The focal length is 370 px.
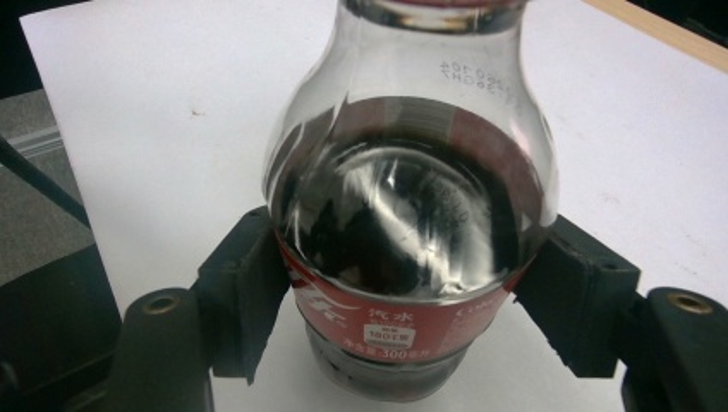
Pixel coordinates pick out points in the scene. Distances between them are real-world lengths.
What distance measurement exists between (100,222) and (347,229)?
0.212 m

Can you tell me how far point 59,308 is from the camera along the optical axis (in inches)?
10.93

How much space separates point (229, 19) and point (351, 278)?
36.2cm

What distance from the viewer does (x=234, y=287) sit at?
69mm

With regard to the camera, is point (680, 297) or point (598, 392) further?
point (598, 392)

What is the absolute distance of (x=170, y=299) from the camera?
0.066 meters

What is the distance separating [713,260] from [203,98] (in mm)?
347

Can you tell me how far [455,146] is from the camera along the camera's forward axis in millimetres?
67

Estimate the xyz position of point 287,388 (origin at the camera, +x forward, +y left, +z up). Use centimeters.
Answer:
(16.8, 3.4, -8.3)

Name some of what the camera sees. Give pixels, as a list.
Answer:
- small glass cola bottle (412, 224)

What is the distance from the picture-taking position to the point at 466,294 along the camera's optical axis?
0.226ft

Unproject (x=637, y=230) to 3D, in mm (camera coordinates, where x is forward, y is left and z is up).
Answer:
(221, -164, -15)

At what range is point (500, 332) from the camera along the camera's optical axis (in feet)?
0.603

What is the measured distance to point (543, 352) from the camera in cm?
17.9

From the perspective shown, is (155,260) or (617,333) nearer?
(617,333)

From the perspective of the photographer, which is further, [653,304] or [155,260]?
[155,260]

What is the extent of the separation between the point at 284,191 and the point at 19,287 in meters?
0.342

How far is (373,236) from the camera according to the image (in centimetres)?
6.7
